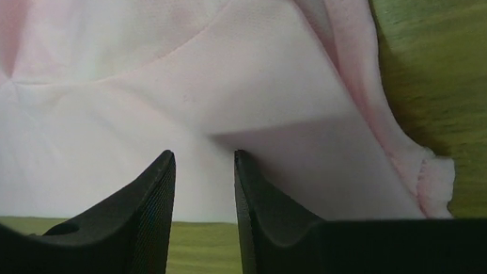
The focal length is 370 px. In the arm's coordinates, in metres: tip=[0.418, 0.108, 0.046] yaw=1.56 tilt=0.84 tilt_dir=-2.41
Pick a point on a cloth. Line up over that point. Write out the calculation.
Cloth: pixel (149, 42)
Going straight down, the gripper lands at: (230, 144)
Offset right in the image ≈ -0.037 m
Offset up in the image ≈ 0.044 m
Image right, in the arm's axes = (cos(yaw), sin(yaw)) = (cos(1.56), sin(1.56)) = (0.011, 1.000)
Image up, in the arm's axes = (-sin(yaw), cos(yaw)) = (-1.000, 0.011)
Move = offset right * image right + offset up * image up = -0.037 * (0.011, 1.000) + 0.044 * (-1.000, 0.011) = (-0.044, -0.037) m
New position = tip + move = (0.418, 0.108) + (-0.044, -0.037) = (0.374, 0.071) m
Length of the move = sqrt((-0.044)^2 + (-0.037)^2) = 0.057 m
Lined up before moving (within 0.02 m)? 0.057 >= 0.02, so no
